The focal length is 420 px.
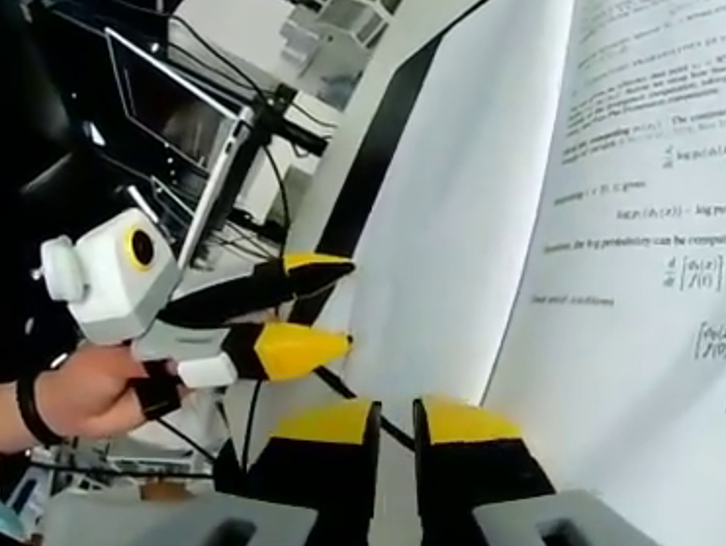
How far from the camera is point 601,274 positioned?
0.315 ft

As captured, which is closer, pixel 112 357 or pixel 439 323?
pixel 439 323

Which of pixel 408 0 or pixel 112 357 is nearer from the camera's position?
pixel 112 357

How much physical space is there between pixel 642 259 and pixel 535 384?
44mm

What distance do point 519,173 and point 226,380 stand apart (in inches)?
6.92

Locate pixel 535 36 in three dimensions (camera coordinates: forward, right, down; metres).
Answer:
(0.170, 0.086, -0.118)

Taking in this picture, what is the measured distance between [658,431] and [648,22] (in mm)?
130

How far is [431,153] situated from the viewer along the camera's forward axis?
9.55 inches

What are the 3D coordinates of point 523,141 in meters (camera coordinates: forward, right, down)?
(0.151, 0.065, -0.052)

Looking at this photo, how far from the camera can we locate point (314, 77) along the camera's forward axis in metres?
3.939

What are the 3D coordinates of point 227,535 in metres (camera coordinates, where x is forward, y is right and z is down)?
(0.057, -0.023, 0.045)

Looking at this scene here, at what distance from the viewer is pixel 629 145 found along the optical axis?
99mm

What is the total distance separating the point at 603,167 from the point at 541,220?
2.8 cm

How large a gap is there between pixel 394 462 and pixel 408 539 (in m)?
0.036

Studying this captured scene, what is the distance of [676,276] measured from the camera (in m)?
0.075

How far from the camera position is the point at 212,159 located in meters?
0.704

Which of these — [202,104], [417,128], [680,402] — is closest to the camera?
[680,402]

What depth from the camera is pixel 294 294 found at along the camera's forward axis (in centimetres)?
29.2

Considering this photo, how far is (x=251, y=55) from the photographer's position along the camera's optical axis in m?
3.796

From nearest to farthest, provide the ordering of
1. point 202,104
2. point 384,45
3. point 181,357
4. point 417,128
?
point 181,357 < point 417,128 < point 202,104 < point 384,45

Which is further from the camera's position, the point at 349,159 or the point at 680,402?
the point at 349,159

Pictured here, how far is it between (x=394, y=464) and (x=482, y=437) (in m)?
0.083

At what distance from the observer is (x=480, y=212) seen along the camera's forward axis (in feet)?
0.534
